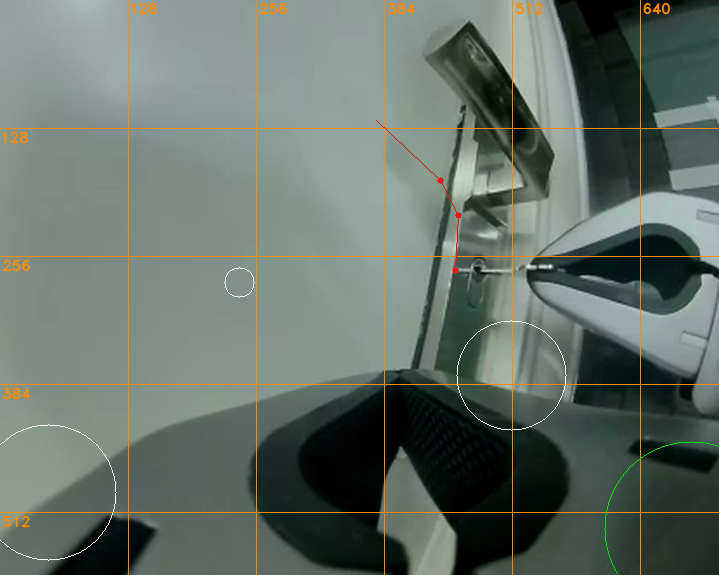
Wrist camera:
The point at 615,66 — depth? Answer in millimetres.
324

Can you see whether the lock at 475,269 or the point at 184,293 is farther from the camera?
lock at 475,269

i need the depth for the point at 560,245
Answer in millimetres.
121

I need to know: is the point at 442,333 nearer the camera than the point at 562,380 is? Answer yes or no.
yes

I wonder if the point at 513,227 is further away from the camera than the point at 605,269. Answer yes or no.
yes

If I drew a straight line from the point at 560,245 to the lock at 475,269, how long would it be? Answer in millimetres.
60

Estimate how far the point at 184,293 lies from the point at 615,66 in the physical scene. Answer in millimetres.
936

